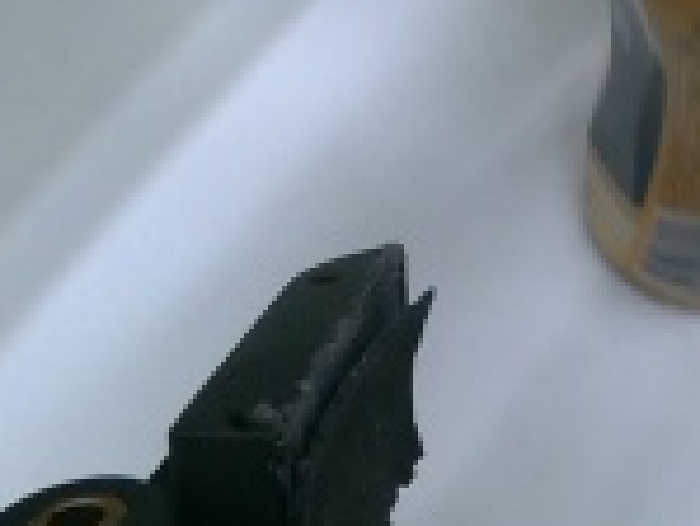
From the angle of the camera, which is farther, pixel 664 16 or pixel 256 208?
pixel 256 208

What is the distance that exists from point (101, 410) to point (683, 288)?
0.439ft

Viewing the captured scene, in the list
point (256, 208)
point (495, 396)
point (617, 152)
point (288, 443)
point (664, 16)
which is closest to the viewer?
point (288, 443)

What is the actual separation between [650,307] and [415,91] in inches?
3.26

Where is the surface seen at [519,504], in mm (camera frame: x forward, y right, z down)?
(222, 37, 53)

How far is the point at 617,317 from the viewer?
23.2cm

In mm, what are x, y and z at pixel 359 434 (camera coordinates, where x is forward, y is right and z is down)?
(83, 1, 14)

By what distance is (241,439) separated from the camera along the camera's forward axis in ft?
0.237

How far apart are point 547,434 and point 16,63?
0.469 feet

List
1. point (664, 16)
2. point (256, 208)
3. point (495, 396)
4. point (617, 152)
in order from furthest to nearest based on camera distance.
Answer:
point (256, 208) → point (495, 396) → point (617, 152) → point (664, 16)

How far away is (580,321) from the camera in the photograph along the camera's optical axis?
0.233 meters

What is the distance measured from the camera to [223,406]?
0.076 m

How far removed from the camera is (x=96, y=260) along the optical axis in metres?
0.265

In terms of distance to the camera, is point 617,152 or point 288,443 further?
point 617,152

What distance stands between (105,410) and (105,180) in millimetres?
58

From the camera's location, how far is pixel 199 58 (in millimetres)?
281

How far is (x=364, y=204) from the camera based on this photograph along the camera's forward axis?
25.6 cm

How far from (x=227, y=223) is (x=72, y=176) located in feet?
0.133

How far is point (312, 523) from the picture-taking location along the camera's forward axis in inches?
2.93

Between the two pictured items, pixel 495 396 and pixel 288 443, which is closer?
pixel 288 443

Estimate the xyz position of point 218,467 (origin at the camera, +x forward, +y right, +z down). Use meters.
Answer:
(0.073, -0.008, 0.014)

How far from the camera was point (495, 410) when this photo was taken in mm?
230

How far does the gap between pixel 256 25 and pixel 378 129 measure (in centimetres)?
4.6
